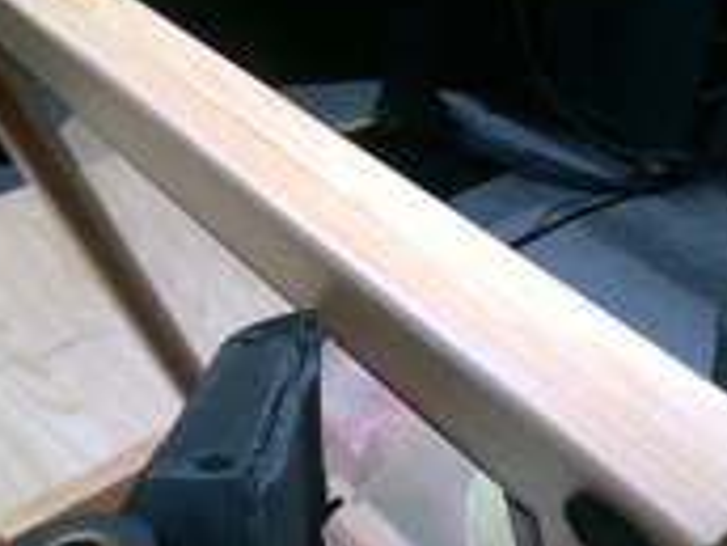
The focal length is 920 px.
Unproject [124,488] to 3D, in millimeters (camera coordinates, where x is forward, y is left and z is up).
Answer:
(345, 88, -80)

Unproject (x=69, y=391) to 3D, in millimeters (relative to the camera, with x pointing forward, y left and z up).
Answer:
(478, 149, -61)

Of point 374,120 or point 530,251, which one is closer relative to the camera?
point 530,251

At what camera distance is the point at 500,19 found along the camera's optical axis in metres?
1.649

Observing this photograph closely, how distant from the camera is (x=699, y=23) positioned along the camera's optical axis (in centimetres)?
150.9

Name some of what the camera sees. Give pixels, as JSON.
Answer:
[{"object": "lid", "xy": [390, 285]}]

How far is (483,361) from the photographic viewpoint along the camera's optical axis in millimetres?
78

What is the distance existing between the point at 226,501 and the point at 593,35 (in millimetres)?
1645

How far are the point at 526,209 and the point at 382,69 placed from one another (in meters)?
0.373

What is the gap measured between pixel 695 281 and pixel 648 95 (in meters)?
0.345

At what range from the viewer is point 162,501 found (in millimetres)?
72

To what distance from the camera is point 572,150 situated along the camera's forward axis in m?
1.802

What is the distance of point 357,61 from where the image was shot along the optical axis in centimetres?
170.1

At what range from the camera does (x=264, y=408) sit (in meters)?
0.081

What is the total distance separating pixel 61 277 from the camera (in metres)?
0.552

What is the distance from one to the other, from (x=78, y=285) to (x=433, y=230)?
0.485 metres
